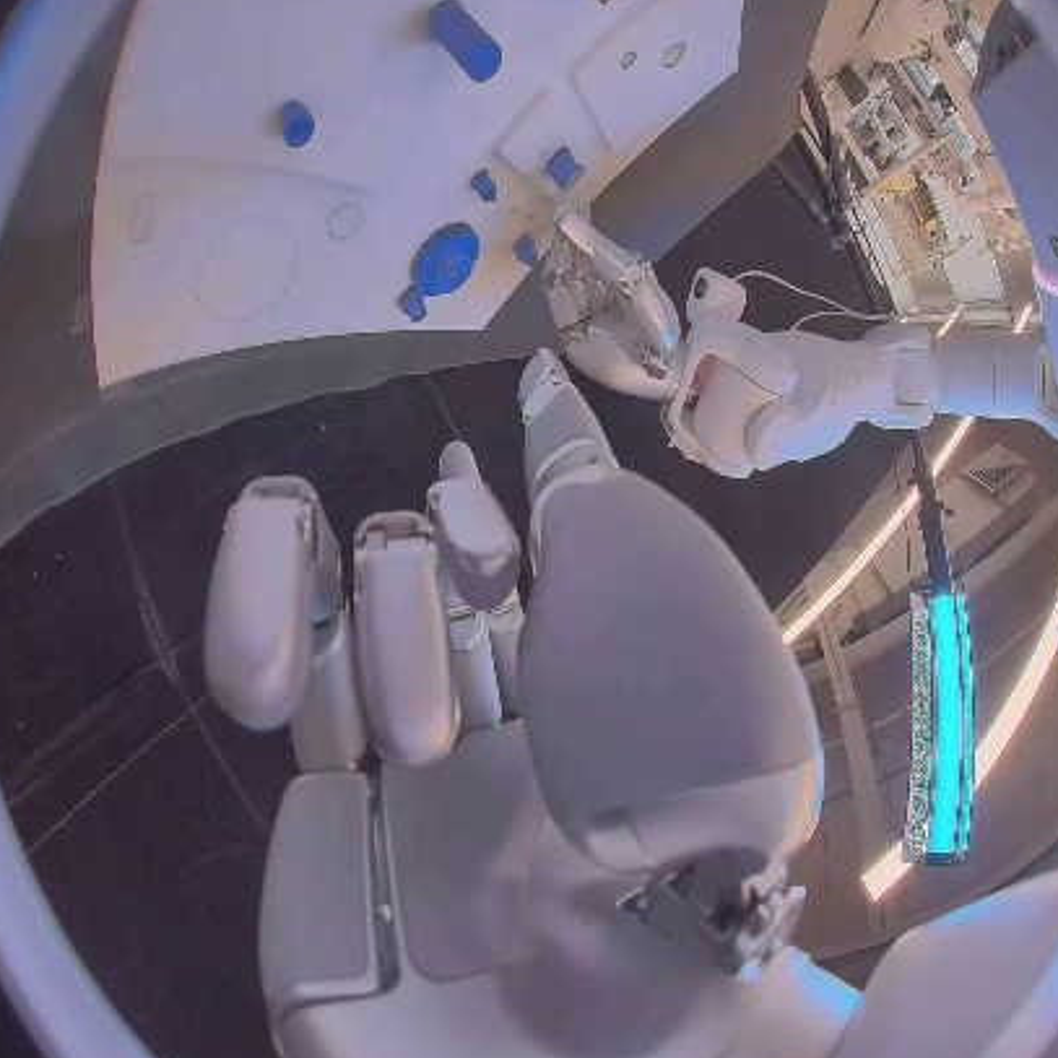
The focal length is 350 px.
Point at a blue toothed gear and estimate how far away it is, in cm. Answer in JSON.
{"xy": [445, 261], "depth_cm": 24.1}
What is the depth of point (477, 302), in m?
0.37
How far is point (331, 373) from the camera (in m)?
0.27
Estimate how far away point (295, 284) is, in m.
0.17
